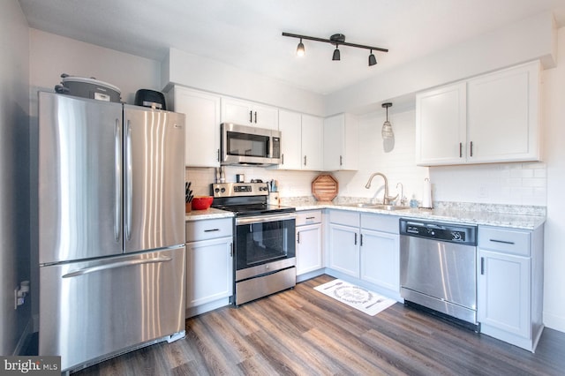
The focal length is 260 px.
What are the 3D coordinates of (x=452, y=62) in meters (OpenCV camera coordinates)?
(1.66, -1.23, 2.51)

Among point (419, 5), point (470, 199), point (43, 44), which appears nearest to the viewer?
point (419, 5)

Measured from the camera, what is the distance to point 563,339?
2047mm

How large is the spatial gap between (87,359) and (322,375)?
5.13 feet

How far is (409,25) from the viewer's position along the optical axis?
7.04ft

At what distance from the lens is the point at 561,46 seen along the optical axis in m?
2.17

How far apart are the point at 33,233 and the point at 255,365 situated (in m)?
2.16

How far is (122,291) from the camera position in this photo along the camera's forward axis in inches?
72.1

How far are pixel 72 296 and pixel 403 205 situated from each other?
3332 millimetres

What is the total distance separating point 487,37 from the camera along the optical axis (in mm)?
2281

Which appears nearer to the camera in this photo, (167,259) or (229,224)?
(167,259)

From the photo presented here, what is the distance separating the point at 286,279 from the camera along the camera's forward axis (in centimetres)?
297

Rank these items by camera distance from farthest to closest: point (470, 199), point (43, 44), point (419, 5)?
point (470, 199) > point (43, 44) > point (419, 5)

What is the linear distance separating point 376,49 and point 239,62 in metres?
1.43

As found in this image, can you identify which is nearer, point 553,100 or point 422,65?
point 553,100

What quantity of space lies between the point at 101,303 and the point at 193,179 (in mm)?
1503

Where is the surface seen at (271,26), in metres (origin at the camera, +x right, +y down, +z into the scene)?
(-0.09, -1.37, 2.17)

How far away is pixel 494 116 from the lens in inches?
90.6

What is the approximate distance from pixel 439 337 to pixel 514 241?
95 centimetres

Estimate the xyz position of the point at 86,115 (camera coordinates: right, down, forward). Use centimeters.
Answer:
(-129, -48, 169)

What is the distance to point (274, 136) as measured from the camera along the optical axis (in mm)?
3283

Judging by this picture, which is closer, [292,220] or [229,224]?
[229,224]

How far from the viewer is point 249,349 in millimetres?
1947
